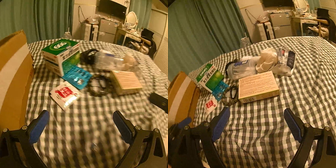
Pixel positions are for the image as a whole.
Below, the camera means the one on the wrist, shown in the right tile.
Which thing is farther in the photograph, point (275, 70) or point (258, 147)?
point (275, 70)

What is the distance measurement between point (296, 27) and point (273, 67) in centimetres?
185.6

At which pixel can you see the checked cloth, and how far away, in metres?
[315,80], 0.185 metres

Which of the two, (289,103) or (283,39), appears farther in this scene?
(283,39)

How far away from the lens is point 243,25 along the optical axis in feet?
5.099

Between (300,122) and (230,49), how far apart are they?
7.473ft

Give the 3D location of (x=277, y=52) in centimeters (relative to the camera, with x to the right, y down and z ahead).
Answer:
(8.5, -10.7, 24.3)

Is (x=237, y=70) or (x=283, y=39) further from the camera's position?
(x=283, y=39)

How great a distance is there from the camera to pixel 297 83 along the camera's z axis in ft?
0.670

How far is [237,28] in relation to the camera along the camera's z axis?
1.604 m

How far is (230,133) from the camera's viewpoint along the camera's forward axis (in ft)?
0.568

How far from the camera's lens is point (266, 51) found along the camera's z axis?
9.40 inches

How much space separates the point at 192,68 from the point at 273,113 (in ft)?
4.446

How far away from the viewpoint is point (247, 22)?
4.825 ft

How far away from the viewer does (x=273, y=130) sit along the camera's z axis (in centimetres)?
14.5

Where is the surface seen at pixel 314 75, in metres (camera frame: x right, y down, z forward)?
(0.199, -0.031, 0.197)

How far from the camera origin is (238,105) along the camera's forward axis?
0.733 feet

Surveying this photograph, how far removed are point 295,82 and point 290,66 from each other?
0.175 ft
